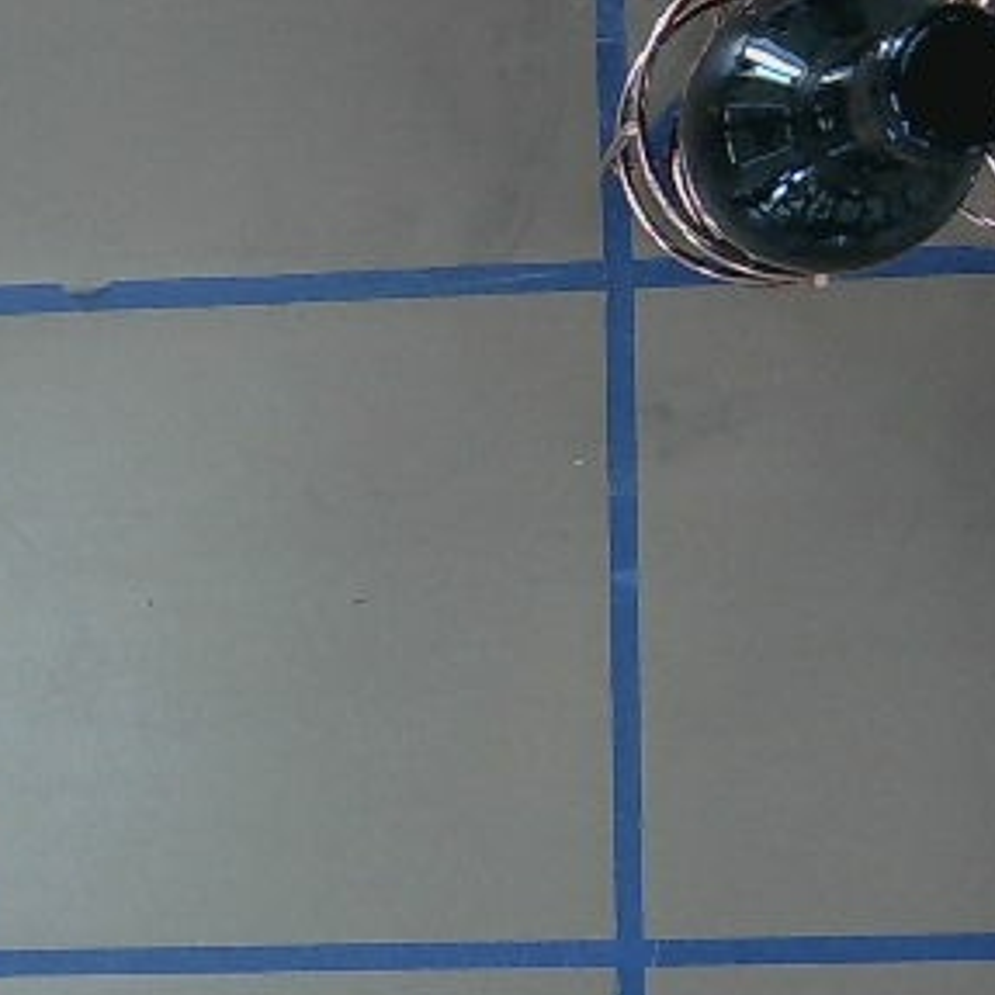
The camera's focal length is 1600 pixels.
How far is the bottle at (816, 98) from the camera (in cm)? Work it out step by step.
Real size ≈ 6.9 cm
Edges: (720, 34), (962, 196)
Size in the image = √((962 - 720)² + (196 - 34)²) = 291 px
Depth = focal length × real size / size in the image = 1600 × 6.9 / 291 = 37.9 cm
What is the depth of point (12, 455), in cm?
56.0
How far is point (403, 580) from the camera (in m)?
0.558
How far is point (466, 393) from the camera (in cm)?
55.0
